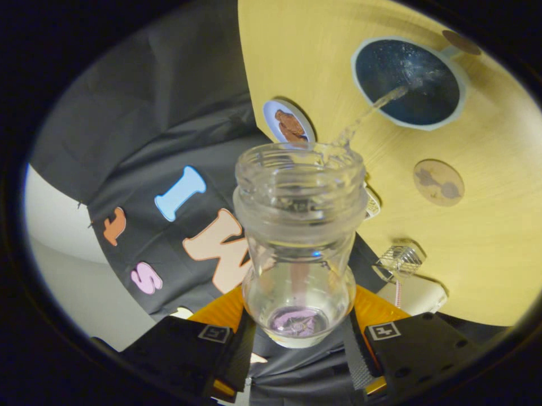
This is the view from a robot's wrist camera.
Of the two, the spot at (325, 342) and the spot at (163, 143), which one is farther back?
That would be the spot at (163, 143).
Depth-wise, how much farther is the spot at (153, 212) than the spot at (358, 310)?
Estimated 75.1 cm.
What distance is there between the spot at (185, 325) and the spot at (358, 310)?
approx 9.9 cm
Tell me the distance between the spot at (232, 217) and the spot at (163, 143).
Approximately 64.2 cm.
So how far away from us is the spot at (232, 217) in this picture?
That's 77.0 cm.
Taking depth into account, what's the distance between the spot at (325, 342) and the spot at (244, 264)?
About 64.4 cm apart.
